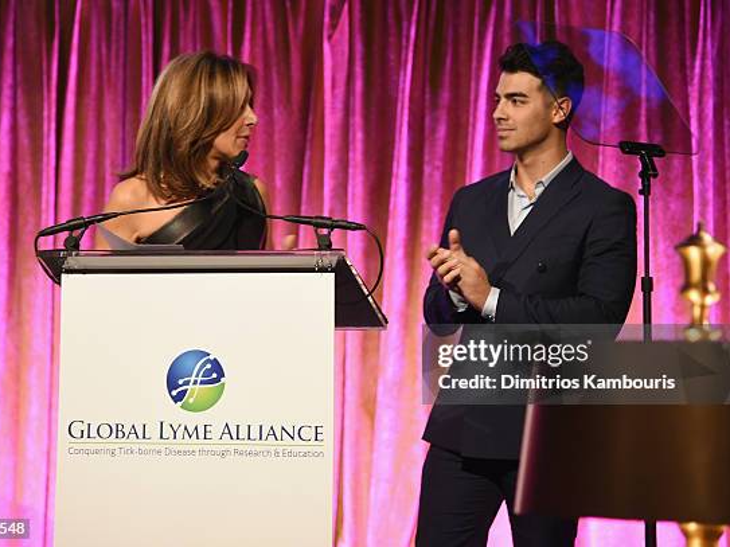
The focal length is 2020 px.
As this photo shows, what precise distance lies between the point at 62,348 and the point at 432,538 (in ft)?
4.37

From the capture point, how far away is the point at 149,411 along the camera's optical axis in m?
3.25

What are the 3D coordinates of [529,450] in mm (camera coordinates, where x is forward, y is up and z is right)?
(1599, -140, 129)

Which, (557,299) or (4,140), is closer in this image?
(557,299)

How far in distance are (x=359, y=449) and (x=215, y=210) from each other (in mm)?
2970

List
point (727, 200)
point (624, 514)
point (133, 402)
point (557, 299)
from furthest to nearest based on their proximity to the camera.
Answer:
point (727, 200), point (557, 299), point (133, 402), point (624, 514)

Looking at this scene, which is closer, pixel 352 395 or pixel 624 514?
pixel 624 514

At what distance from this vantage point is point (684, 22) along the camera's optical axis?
7.62 m

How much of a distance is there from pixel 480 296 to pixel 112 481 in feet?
3.94

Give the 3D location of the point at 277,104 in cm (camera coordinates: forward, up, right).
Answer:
(781, 65, -34)

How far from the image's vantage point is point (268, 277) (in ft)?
10.7

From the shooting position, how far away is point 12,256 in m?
7.87

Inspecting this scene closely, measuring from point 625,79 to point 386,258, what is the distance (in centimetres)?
353

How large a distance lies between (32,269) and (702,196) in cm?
259

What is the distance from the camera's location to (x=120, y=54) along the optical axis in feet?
25.8

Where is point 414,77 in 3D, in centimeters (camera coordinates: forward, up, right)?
(773, 75, 19)

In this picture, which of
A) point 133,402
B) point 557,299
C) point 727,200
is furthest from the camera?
point 727,200

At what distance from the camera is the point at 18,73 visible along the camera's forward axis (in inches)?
311

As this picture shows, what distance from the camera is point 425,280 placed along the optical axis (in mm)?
7795

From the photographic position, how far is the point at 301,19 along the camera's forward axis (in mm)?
7822

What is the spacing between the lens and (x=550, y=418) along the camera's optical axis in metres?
1.65

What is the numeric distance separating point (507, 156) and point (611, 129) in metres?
3.17

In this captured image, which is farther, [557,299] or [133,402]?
[557,299]
